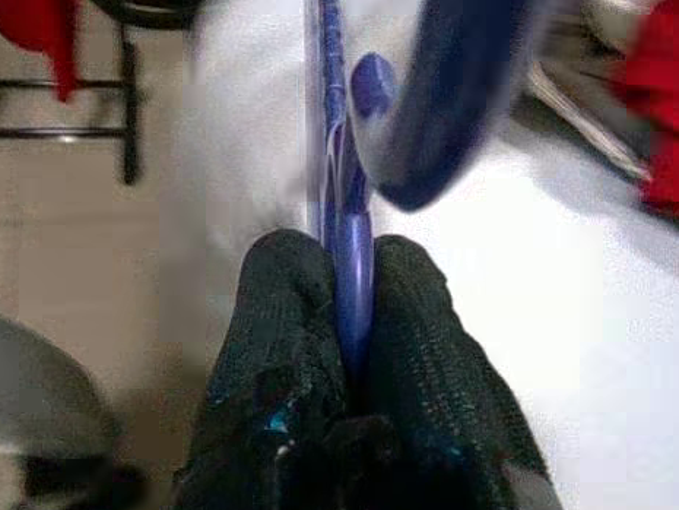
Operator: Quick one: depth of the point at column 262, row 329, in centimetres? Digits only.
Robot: 6.9
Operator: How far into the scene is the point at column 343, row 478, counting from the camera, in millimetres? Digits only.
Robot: 62
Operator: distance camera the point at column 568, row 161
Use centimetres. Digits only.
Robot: 34.1
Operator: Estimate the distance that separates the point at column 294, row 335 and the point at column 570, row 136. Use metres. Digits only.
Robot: 0.326
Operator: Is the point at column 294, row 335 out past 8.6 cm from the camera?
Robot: No
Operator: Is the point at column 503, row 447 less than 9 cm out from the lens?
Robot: Yes
